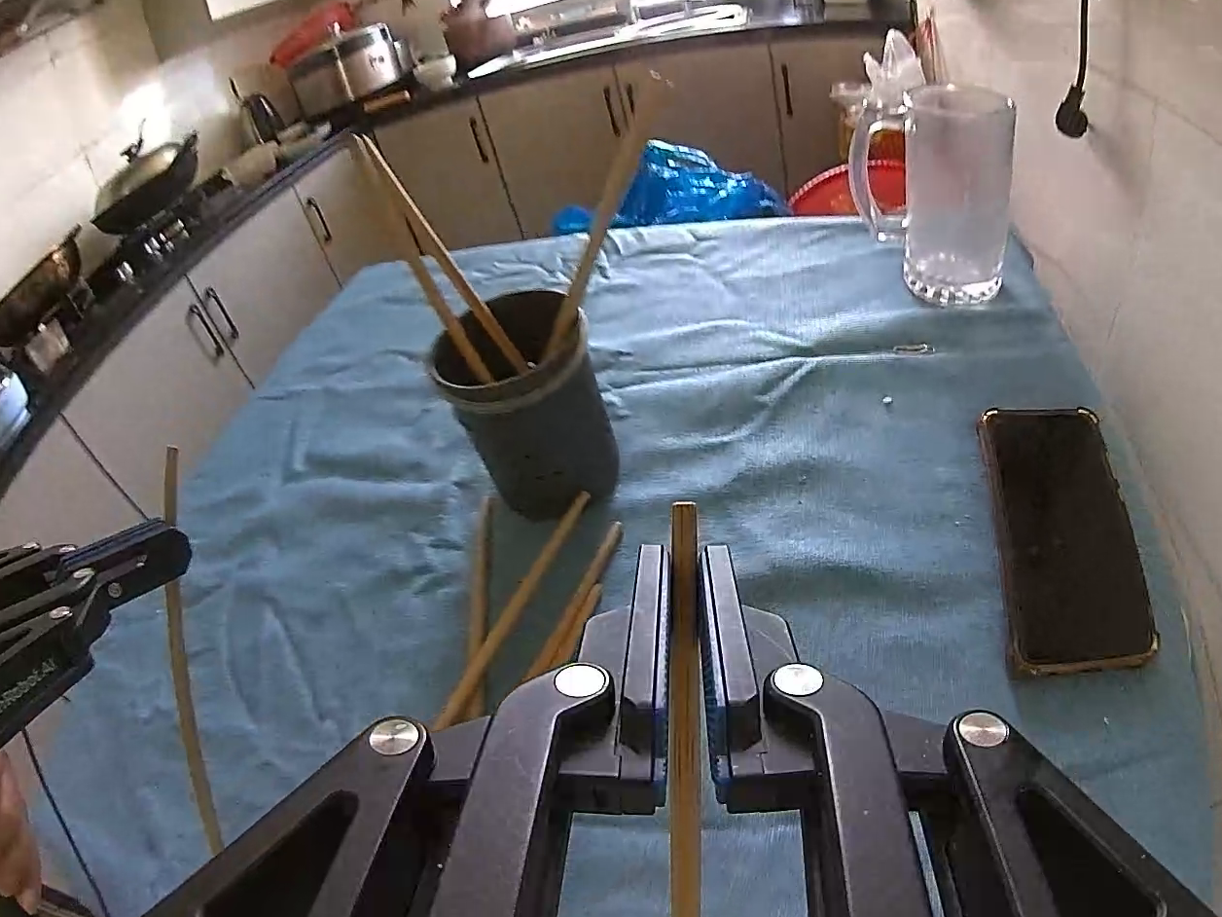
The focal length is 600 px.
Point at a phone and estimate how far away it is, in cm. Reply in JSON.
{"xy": [1075, 593], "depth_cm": 22.2}
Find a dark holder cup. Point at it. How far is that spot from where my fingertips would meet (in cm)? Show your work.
Where the fingertips would meet: pixel (677, 571), depth: about 12.9 cm
Dark holder cup: pixel (540, 430), depth: about 27.9 cm
Ahead = object depth - fingertip depth = 27.9 - 12.9 = 15.0 cm
Right of the fingertips: about -6.4 cm
Down from the fingertips: about -2.5 cm
Straight-line distance = sqrt(ahead^2 + right^2 + down^2) = sqrt(15.0^2 + (-6.4)^2 + (-2.5)^2) = 16.5 cm
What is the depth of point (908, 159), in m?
0.375
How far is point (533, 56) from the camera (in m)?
1.386
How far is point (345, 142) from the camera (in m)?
1.300
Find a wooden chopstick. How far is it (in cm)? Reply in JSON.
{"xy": [481, 659], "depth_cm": 25.4}
